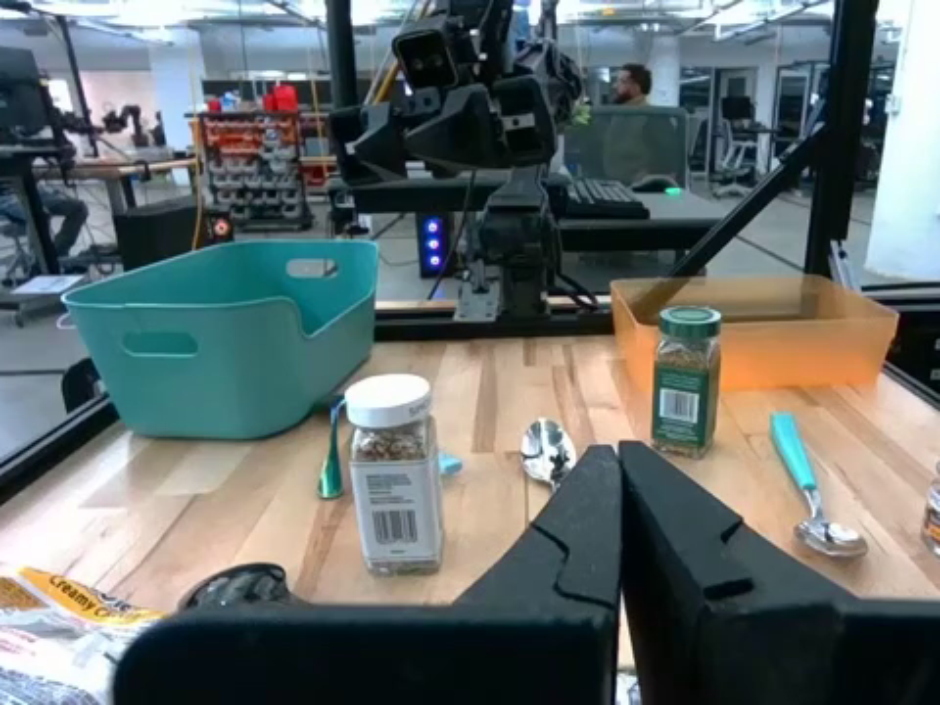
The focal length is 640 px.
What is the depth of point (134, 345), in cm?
47.7
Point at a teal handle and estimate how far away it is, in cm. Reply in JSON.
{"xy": [786, 433], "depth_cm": 48.3}
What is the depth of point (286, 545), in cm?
38.8
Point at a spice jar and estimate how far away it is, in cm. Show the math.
Position in the image: (394, 463)
Edge pixels: (384, 377), (406, 571)
Size in pixels = √((406 - 384)² + (571 - 377)²) = 195 px
Actual size ≈ 11.1 cm
Distance from the camera = focal length · actual size / size in pixels = 640 · 11.1 / 195 = 36.4 cm
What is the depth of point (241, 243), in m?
0.706
